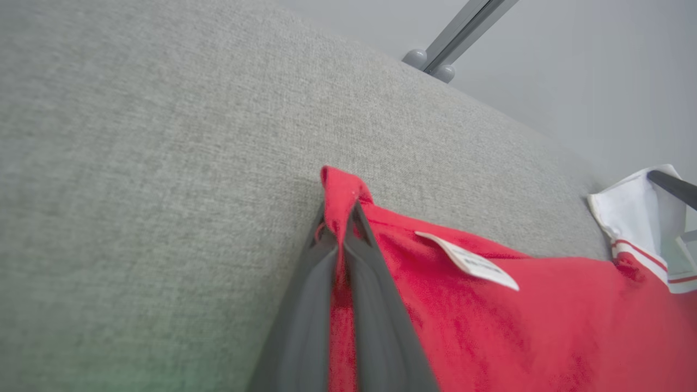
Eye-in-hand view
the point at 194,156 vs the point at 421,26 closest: The point at 194,156
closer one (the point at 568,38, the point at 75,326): The point at 75,326
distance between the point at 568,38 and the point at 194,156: 614 mm
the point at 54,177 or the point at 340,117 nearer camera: The point at 54,177
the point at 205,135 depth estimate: 102 mm
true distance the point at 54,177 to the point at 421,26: 508 mm
